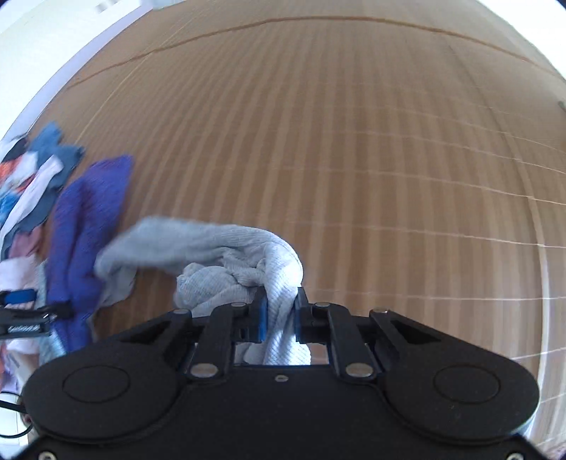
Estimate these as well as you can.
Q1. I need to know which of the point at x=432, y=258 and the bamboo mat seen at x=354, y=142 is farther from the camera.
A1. the bamboo mat seen at x=354, y=142

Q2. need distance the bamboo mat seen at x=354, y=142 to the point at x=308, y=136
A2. 6.3 cm

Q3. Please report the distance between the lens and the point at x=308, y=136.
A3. 33.9 cm

